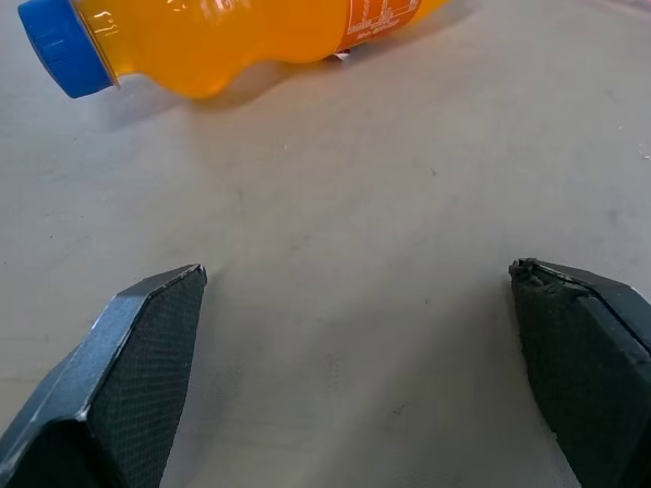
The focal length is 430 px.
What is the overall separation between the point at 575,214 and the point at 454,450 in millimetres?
75

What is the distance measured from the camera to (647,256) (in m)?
0.110

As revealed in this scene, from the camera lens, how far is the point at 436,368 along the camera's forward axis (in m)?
0.093

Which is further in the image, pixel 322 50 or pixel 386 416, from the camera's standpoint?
pixel 322 50

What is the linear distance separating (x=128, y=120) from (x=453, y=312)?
5.03 inches

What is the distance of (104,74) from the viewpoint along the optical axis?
0.127 m

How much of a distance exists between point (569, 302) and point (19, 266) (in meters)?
0.131

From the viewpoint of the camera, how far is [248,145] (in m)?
0.140

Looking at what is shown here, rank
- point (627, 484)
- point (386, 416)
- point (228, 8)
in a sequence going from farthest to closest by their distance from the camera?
point (228, 8) > point (386, 416) > point (627, 484)

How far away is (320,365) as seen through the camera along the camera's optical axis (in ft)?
0.310

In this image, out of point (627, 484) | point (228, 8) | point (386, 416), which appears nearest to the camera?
point (627, 484)

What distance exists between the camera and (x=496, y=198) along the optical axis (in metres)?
0.123

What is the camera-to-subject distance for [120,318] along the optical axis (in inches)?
2.68

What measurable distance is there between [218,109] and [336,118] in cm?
4.3

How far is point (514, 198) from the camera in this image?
0.122 metres

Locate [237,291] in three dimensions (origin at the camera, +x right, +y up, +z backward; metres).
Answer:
(-0.022, -0.012, -0.107)

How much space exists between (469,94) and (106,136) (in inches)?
5.05

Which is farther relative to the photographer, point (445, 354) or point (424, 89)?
point (424, 89)

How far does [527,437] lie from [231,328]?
0.066 meters

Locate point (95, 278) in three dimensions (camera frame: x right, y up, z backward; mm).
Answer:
(-60, -9, -110)

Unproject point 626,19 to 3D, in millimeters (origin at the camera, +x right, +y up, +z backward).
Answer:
(130, 97, -186)

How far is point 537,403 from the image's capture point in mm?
87
